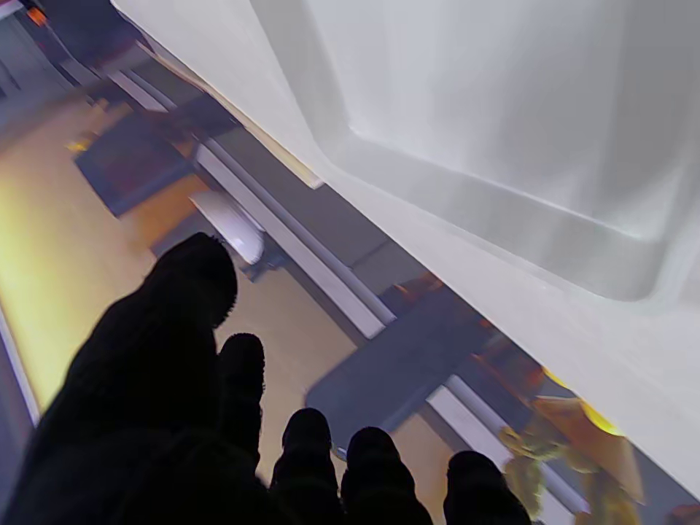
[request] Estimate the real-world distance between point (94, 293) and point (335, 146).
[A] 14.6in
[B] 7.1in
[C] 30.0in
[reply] A
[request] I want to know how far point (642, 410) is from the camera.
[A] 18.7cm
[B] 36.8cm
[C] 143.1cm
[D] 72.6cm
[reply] B
